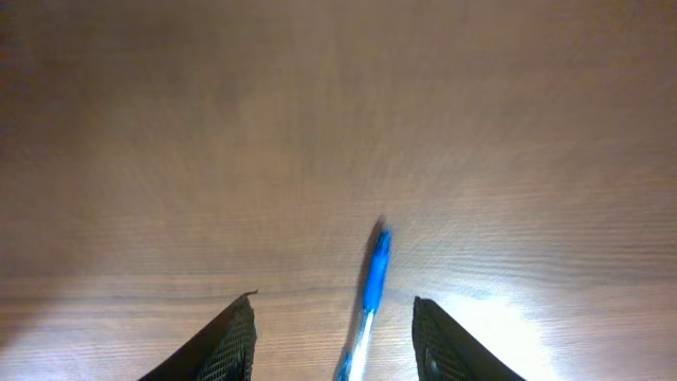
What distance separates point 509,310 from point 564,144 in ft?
0.39

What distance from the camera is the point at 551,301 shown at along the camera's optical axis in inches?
9.20

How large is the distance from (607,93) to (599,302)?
0.14 m

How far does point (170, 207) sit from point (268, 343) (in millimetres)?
113

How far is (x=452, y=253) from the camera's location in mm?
230

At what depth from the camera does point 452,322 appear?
0.251 ft

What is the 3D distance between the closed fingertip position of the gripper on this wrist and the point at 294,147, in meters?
0.15

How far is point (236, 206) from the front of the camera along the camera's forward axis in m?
0.23

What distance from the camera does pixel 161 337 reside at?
23.5 centimetres

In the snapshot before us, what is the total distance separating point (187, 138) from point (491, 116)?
0.20m

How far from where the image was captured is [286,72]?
0.721 ft

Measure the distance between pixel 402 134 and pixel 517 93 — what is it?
0.261 ft

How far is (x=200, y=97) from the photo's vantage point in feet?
0.73

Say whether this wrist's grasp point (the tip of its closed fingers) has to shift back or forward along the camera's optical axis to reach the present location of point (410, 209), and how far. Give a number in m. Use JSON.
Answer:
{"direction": "forward", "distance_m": 0.133}

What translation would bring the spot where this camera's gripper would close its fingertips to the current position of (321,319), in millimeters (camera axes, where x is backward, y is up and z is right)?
(-139, -54, -10)

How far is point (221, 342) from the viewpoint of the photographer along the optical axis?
68 millimetres

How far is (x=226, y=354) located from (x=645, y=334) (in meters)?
0.30

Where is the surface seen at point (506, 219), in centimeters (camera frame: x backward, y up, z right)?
(-22.9, -2.0, 11.4)

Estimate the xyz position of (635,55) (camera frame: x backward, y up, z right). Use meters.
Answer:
(-0.220, 0.086, 0.194)

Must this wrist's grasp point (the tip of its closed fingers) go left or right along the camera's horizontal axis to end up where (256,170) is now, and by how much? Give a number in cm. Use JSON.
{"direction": "left", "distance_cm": 5.2}

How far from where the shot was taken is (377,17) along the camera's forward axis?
21.7 cm

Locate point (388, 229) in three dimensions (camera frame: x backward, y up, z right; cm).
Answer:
(-22.9, -2.7, 3.5)
